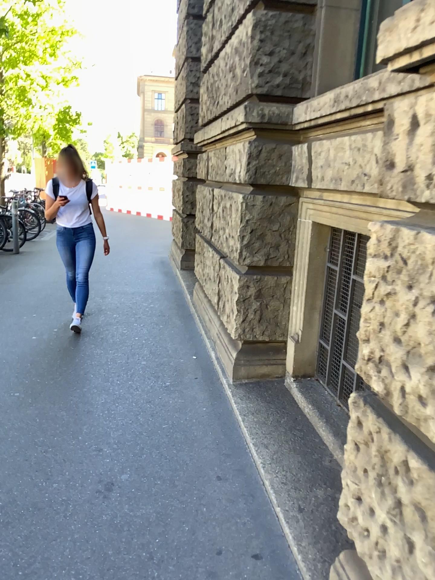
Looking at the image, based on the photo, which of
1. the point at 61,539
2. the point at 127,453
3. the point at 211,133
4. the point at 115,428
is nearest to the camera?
the point at 61,539

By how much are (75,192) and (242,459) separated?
2.89 meters

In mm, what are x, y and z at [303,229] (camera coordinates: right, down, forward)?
(517, -361, 2922)

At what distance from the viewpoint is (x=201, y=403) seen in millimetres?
3031

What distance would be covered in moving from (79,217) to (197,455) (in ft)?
8.75

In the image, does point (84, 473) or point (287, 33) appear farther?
point (287, 33)

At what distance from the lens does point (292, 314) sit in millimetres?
3049

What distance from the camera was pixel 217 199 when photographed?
3602 mm

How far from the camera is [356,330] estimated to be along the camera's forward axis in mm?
2523

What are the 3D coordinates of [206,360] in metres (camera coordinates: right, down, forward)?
(-0.10, 0.56, 3.76)

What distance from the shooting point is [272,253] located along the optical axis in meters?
3.03

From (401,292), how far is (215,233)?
260cm

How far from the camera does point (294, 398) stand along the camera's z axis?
9.60 ft

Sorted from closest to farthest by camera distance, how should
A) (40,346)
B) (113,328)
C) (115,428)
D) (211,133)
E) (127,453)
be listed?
(127,453) < (115,428) < (211,133) < (40,346) < (113,328)

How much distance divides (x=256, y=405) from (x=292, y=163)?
1483mm

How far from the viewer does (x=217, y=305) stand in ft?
12.0

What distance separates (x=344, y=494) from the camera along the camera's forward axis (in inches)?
57.7

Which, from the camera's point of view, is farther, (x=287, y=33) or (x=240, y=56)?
(x=240, y=56)

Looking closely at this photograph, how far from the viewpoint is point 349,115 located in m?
2.19

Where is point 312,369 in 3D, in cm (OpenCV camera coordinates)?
(60, 52, 308)

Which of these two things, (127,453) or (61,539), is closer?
(61,539)

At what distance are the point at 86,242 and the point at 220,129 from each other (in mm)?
1703

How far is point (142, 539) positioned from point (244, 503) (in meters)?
0.47
